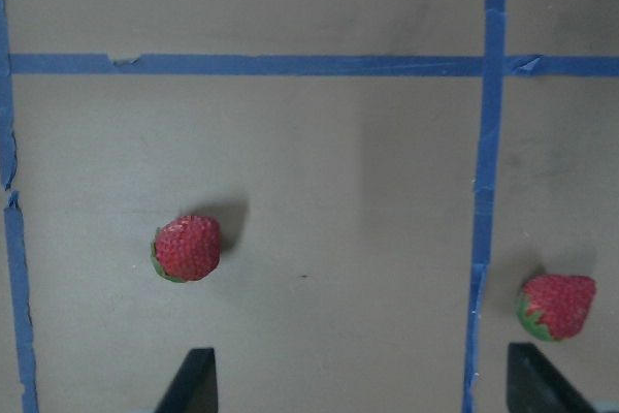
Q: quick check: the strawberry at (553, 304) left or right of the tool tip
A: right
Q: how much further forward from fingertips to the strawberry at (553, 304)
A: about 68 millimetres
